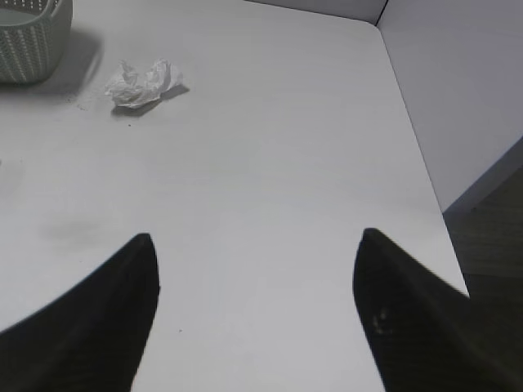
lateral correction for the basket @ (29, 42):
left
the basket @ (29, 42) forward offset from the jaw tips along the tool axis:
34.3cm
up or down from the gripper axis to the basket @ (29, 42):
up
